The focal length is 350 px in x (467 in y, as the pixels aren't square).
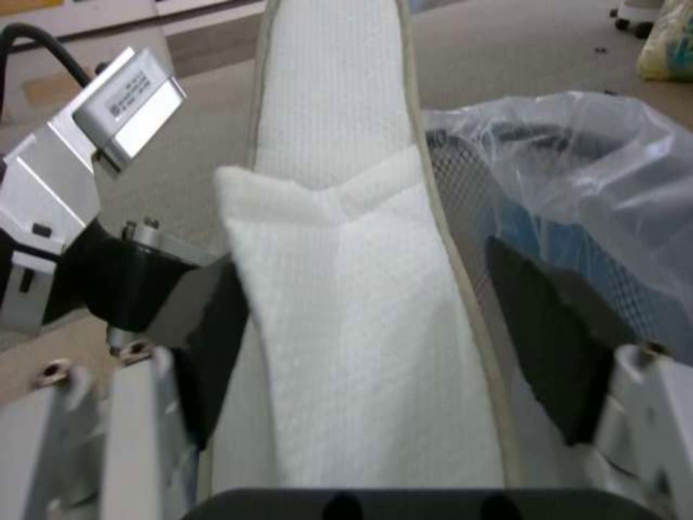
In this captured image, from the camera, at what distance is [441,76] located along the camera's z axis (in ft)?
5.631

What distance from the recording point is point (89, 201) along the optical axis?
0.125 meters

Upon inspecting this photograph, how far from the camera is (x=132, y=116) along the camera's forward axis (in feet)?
0.466

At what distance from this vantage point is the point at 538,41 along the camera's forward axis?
189.6 cm

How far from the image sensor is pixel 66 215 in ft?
0.394

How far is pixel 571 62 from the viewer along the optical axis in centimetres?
158.5

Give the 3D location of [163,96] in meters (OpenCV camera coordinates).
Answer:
(-0.080, -0.053, 0.151)

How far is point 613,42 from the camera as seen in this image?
168.0 cm

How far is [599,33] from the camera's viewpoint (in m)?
1.837

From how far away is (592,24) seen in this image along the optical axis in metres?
1.976
